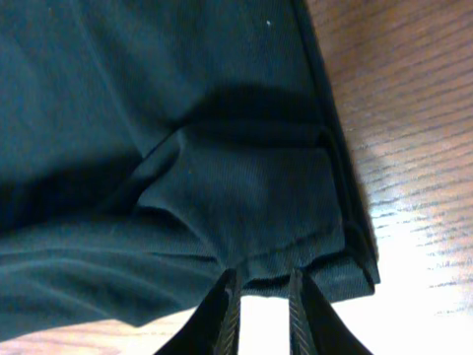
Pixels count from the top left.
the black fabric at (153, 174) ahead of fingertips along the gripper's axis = 6.5 cm.
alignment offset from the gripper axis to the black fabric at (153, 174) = Left 5.3 cm, up 1.0 cm.
